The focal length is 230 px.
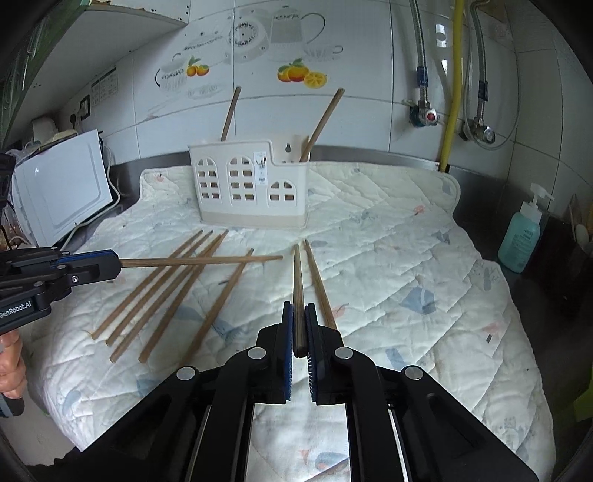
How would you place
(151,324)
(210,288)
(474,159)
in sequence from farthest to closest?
1. (474,159)
2. (210,288)
3. (151,324)

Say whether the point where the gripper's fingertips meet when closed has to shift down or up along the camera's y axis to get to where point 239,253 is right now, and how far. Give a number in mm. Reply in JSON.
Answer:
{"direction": "up", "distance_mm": 35}

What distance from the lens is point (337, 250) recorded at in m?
0.310

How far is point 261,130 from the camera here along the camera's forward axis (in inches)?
17.26

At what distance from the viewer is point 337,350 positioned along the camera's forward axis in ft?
0.263

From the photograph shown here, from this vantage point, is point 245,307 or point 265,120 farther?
point 265,120

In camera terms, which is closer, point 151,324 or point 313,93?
point 151,324

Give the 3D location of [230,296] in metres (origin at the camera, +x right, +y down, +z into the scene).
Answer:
(-0.071, 0.049, 0.239)

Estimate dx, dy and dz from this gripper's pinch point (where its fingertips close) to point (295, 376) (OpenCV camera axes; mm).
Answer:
(-2, 63, 34)

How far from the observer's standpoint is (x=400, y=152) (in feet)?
1.329

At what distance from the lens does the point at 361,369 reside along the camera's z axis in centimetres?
6.8

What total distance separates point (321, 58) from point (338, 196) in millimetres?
298

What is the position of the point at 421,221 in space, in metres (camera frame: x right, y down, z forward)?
(0.243, -0.060, 0.393)

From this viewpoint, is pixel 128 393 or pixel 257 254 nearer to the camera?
pixel 128 393

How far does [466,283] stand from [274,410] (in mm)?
273

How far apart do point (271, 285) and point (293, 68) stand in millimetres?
418

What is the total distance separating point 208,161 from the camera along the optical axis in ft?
1.043

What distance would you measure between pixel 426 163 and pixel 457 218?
148mm

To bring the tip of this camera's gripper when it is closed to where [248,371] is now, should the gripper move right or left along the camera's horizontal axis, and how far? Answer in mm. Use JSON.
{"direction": "left", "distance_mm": 17}

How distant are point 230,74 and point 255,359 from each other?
1.744ft

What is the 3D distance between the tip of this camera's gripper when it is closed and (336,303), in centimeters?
11.0

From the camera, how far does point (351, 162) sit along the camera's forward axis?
0.411m

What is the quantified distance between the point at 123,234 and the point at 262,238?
299 mm

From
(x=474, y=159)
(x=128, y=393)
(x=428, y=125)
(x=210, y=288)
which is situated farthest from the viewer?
(x=474, y=159)

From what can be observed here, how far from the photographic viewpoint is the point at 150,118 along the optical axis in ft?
1.461

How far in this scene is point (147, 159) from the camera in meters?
0.501

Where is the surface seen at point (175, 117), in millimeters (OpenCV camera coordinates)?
(-302, -338, 440)
